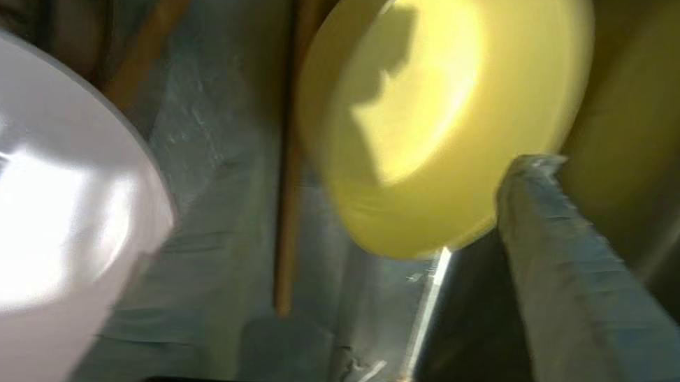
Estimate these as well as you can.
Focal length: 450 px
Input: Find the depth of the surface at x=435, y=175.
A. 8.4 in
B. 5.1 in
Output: A. 8.4 in
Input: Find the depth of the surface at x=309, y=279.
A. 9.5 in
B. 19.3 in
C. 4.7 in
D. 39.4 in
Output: A. 9.5 in
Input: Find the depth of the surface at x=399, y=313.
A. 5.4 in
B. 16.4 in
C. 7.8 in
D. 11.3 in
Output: D. 11.3 in
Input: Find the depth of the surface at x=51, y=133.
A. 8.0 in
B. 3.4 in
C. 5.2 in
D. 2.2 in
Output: C. 5.2 in
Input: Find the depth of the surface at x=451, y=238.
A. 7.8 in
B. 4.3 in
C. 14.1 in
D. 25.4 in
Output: A. 7.8 in
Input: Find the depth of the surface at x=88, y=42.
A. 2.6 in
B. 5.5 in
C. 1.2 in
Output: B. 5.5 in
